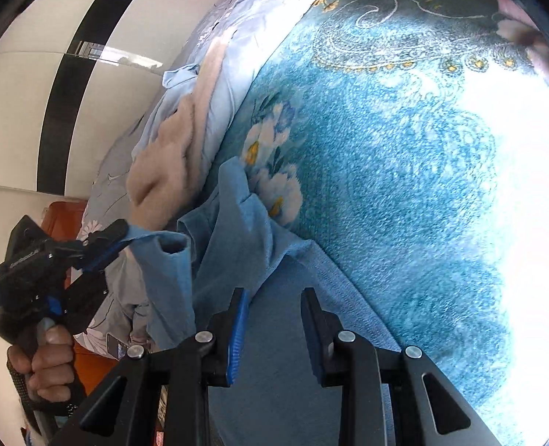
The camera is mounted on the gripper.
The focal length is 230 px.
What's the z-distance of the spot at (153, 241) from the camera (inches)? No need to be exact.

6

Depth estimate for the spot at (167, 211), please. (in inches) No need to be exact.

12

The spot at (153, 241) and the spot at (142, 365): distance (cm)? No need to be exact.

12

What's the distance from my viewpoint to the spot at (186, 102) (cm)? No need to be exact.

32

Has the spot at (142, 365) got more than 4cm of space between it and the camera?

Yes

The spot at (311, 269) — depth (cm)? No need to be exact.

18

